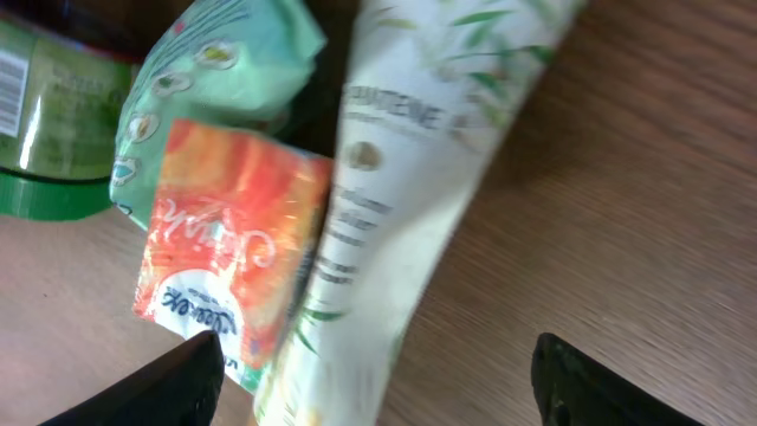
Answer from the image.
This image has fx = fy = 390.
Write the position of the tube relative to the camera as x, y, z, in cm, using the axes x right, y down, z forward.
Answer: (2.1, -4.2, 10.4)
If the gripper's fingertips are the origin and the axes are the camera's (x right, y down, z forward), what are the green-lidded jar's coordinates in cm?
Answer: (-11.9, -8.5, 5.1)
